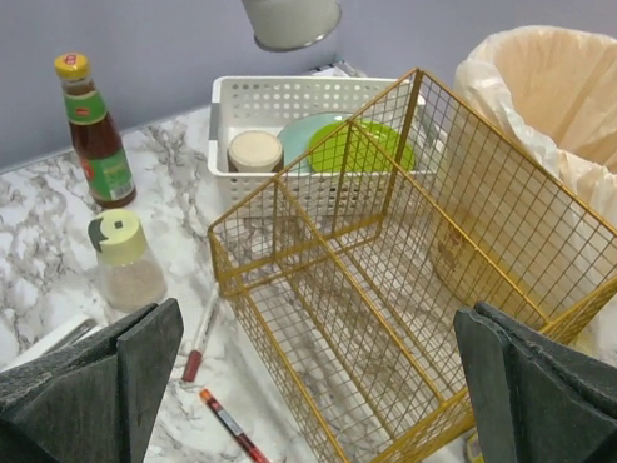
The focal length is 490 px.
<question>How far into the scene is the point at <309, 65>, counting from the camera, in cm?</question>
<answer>94.1 cm</answer>
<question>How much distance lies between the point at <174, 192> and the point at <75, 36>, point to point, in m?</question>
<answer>0.245 m</answer>
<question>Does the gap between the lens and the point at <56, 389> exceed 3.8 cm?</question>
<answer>Yes</answer>
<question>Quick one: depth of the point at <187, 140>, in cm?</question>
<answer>74.0 cm</answer>
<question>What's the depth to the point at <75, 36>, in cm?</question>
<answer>67.7 cm</answer>
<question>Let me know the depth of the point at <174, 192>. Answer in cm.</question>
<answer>66.8 cm</answer>
